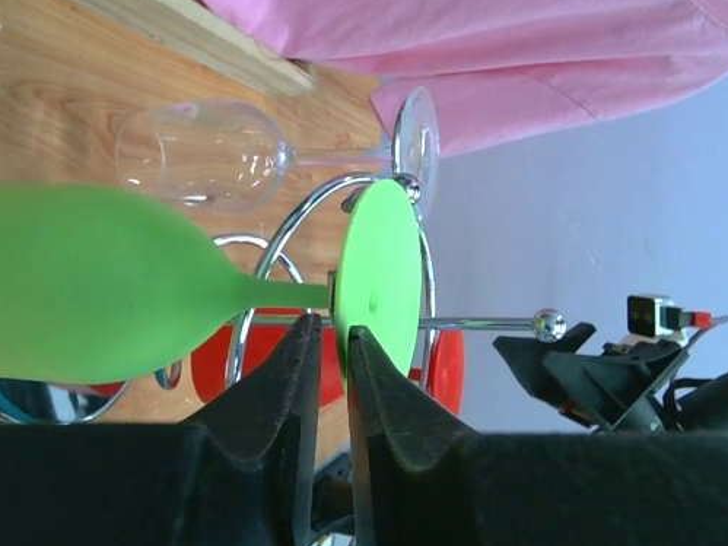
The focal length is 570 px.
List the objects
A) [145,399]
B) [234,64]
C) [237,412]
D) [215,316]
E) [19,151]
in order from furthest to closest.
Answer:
[234,64] > [145,399] > [19,151] > [215,316] > [237,412]

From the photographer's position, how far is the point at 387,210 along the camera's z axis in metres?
0.173

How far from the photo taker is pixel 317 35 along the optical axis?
553mm

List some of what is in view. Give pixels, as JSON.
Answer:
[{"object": "wine glass rack", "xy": [486, 324]}, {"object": "green wine glass", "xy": [76, 286]}]

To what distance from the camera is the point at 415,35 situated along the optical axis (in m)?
0.530

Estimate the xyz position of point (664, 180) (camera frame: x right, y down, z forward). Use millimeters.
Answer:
(444, -138, 857)

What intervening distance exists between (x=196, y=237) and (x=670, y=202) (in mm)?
836

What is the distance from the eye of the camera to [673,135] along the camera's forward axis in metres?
0.851

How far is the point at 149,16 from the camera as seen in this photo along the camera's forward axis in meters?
0.399

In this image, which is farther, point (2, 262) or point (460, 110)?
point (460, 110)

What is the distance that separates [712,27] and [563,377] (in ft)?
1.027

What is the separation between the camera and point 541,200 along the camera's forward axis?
91.9 cm

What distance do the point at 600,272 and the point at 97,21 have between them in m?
0.769

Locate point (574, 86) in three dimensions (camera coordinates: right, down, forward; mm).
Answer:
(193, -171, 526)

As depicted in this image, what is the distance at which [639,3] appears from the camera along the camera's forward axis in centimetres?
46.8

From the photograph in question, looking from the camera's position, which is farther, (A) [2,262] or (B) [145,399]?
(B) [145,399]

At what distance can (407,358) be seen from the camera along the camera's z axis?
214 millimetres

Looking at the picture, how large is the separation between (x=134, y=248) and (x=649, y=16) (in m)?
0.469
